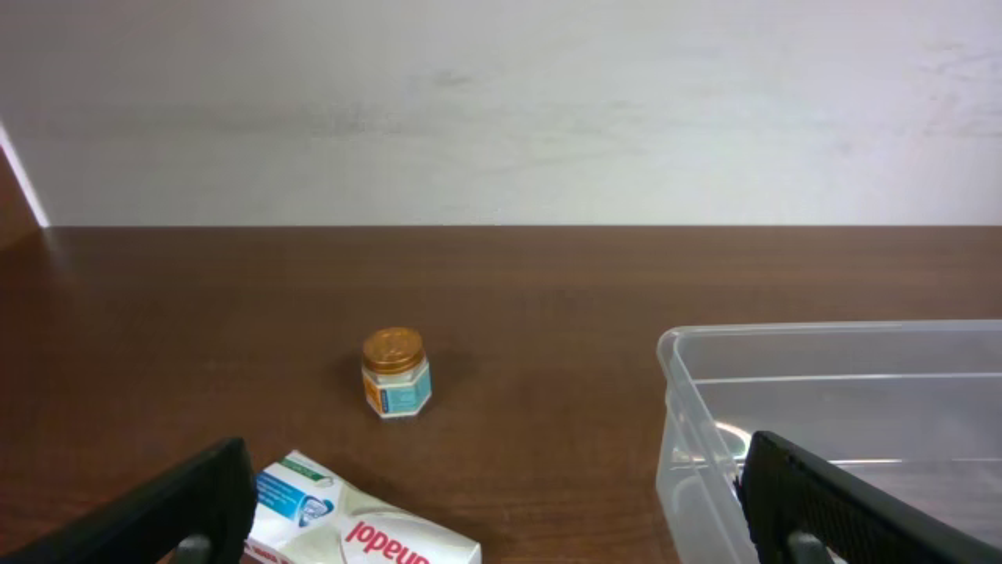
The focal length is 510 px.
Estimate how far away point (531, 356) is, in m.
0.405
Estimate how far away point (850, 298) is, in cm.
48.3
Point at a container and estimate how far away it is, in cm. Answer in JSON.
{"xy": [879, 392], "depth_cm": 28.9}
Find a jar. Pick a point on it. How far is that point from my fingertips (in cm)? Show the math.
Where the fingertips would meet: pixel (497, 463), depth ≈ 9.5 cm
Jar: pixel (395, 361), depth ≈ 32.4 cm
Ahead = object depth - fingertip depth = 32.4 - 9.5 = 22.9 cm
Right of the fingertips ≈ -6.8 cm
Down from the fingertips ≈ 1.6 cm
Distance = √(ahead² + right² + down²) = √(22.9² + (-6.8)² + 1.6²) = 23.9 cm
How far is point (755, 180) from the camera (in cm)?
60.8
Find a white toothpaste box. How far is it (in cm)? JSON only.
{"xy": [324, 524], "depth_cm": 23.9}
